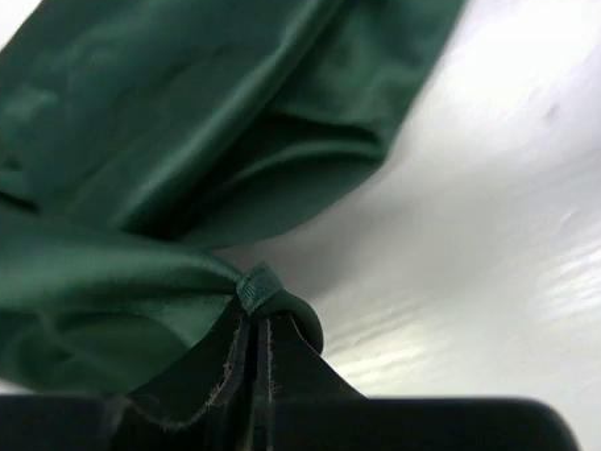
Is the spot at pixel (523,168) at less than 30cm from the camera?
yes
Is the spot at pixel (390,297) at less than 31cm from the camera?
yes
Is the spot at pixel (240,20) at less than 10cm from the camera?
no
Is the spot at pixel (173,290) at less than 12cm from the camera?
no
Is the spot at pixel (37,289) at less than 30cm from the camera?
yes
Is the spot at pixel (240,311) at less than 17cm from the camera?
yes
